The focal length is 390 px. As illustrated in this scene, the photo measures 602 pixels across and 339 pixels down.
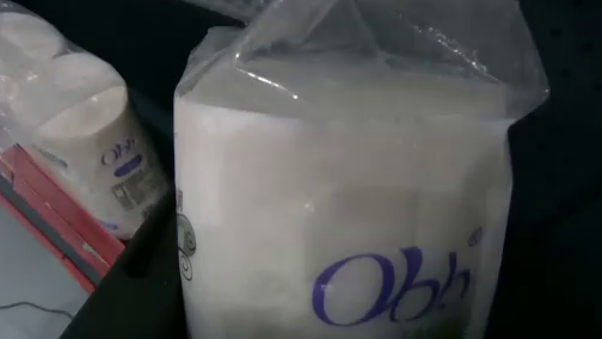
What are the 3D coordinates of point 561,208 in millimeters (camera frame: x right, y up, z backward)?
(213, -32, -327)

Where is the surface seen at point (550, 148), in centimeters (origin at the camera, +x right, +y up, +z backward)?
(19.2, 1.6, -30.9)

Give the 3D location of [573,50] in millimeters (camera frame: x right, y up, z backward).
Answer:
(181, 79, -266)

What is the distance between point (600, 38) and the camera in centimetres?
25.5

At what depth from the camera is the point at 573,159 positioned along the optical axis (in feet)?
0.991

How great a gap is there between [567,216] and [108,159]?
0.361 m

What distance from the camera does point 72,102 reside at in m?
0.246

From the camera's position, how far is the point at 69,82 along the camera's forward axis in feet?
0.838

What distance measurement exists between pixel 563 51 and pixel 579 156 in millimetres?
82

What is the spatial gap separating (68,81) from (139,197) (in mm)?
107

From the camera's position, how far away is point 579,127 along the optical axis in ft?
0.945

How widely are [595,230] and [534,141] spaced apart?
0.089 m

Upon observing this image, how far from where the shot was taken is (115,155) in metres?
0.270

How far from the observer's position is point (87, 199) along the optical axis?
29.9cm

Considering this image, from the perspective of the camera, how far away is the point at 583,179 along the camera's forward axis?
30.5cm

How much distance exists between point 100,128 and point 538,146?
1.052 feet

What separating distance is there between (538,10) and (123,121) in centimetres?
28.7

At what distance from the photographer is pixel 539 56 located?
0.281 meters
